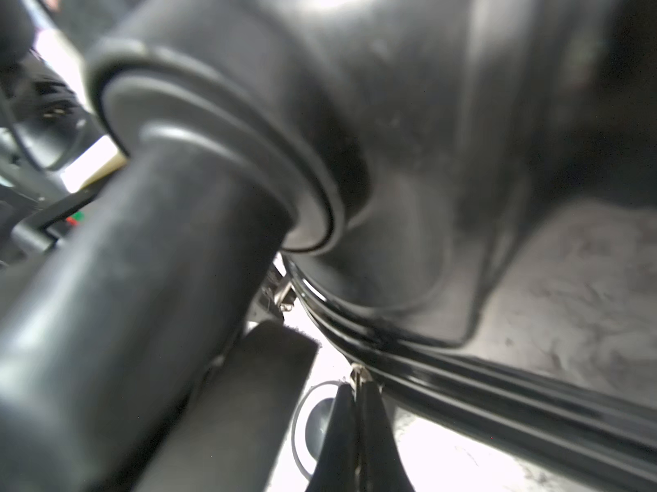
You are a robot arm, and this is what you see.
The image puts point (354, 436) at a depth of 74 millimeters.
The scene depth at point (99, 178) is 126 millimeters.
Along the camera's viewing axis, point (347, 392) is 90 millimeters out.
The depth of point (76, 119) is 135 millimeters.
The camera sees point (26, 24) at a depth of 113 millimeters.
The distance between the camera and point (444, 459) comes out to 179 millimeters.
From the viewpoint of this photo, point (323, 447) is 70 millimeters away.
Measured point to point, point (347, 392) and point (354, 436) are 16 millimeters apart.
